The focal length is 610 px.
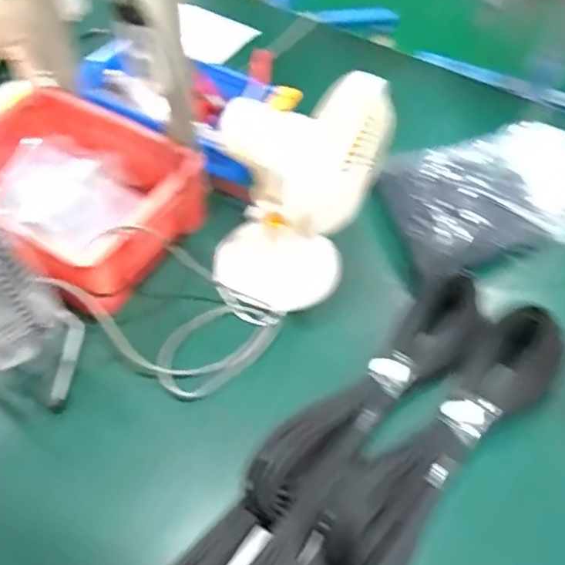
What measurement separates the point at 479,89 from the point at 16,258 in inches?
41.80

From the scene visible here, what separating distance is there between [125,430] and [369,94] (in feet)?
1.753

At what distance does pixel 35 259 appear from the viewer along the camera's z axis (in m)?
0.763

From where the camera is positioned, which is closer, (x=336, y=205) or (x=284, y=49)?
(x=336, y=205)

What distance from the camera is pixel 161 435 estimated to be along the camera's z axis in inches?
32.09

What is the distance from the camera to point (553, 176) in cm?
106.4

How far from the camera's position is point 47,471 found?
0.838m

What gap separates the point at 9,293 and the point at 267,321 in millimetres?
337

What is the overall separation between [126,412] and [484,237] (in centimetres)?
57.2

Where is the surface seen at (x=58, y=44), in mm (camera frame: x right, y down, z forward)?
(-411, -438, 1129)

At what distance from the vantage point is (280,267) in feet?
2.991

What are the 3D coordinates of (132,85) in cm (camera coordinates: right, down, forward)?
(-28.3, -37.2, 115.6)

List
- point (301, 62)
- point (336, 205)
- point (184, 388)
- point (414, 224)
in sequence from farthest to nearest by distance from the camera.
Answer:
point (301, 62) > point (414, 224) > point (184, 388) > point (336, 205)

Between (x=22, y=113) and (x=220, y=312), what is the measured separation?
1.509ft

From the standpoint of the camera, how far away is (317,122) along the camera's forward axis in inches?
27.41

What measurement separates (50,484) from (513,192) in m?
0.804

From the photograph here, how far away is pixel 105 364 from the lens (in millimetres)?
835

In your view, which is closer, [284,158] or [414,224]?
[284,158]

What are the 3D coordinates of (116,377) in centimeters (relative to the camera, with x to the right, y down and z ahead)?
(-22.8, 13.0, 83.5)

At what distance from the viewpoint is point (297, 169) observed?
0.724 meters

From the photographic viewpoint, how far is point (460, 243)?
2.960ft

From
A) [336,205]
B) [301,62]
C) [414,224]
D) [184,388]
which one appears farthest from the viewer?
[301,62]

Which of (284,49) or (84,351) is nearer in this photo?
(84,351)
